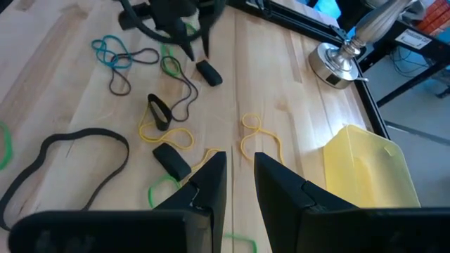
- range to the black strip @ [88, 132]: 11.2 inches.
- the yellow bin @ [368, 178] distance (gripper tips): 16.9 inches.
- the black strip @ [88, 132] lateral displacement: Left by 7.1 inches.
